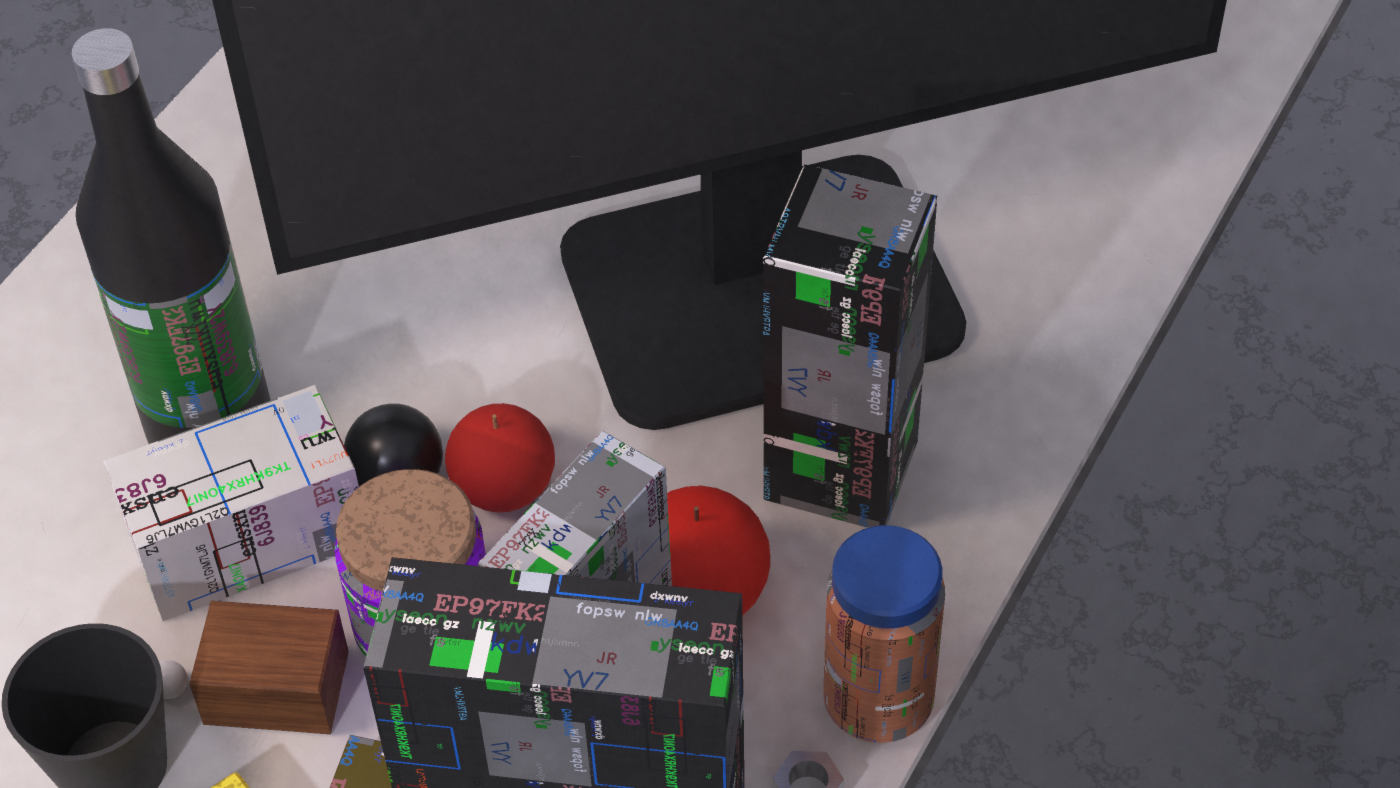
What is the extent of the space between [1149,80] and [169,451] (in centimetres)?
68.6

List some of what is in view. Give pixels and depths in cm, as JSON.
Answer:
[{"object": "cup", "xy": [90, 708], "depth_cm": 133.3}]

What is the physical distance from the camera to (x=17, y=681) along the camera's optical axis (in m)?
1.280

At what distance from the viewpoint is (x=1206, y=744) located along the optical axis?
207.3 cm

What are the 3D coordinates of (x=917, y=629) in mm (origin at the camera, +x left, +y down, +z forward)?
(-109, 118, 1247)

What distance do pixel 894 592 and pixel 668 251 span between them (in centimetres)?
37.0

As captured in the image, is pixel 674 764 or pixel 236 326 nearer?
pixel 674 764

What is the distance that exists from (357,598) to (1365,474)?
3.978 feet

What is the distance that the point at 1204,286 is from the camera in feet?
7.810

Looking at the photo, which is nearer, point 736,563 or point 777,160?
point 736,563

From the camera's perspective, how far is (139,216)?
1.295 meters

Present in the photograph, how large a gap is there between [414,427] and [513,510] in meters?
0.074

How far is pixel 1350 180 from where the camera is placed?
2461 mm

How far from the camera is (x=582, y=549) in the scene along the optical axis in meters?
1.197

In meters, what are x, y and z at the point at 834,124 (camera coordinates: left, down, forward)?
(-0.077, -0.154, 1.425)

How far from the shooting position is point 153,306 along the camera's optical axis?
133.7cm

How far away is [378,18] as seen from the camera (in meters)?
1.262

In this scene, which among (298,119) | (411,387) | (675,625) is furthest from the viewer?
(411,387)
